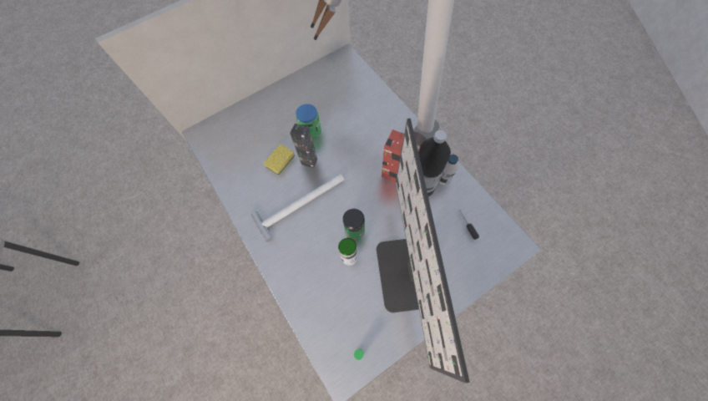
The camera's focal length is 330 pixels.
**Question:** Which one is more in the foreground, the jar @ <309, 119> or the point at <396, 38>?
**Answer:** The jar @ <309, 119>.

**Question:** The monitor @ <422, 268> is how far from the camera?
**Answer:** 0.752 m.

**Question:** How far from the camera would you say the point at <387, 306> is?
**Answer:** 0.993 m.

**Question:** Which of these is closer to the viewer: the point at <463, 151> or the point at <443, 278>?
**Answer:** The point at <443, 278>.

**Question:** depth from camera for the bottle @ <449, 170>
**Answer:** 1.062 m.

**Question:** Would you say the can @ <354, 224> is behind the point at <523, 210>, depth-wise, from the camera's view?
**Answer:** No.

